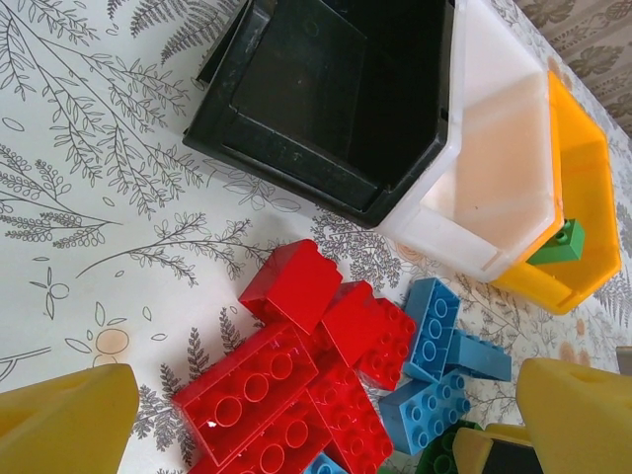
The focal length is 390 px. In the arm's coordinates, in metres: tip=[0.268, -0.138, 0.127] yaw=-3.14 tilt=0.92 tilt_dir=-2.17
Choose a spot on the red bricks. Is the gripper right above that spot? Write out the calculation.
Red bricks: pixel (286, 395)
Spot straight below the gripper: (181, 361)
Error right in the picture ≈ 0.046 m
Error up in the picture ≈ -0.017 m
Picture right, in the arm's axes = (cos(yaw), sin(yaw)) = (cos(-3.14), sin(-3.14)) = (-1.000, -0.002)
Picture up, in the arm's axes = (-sin(yaw), cos(yaw)) = (0.002, -1.000)
Move = error right × picture right + error up × picture up = 0.046 × (-1.000, -0.002) + (-0.017) × (0.002, -1.000) = (-0.046, 0.017) m
Target = tip + move = (0.268, -0.138) + (-0.046, 0.017) = (0.222, -0.121) m
Distance to move = √((-0.046)² + 0.017²) = 0.049 m
Lined up (within 0.02 m)? 0.049 ≥ 0.02, so no
